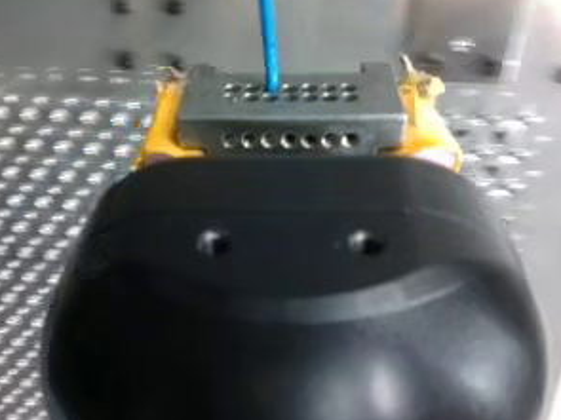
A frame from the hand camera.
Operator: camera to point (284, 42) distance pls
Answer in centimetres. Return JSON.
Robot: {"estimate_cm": 31.4}
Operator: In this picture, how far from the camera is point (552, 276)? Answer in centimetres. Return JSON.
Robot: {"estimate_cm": 35.0}
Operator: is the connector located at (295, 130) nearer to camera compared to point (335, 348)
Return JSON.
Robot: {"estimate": false}
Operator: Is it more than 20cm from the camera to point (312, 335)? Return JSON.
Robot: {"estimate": false}
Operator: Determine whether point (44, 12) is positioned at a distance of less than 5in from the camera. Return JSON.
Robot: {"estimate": false}
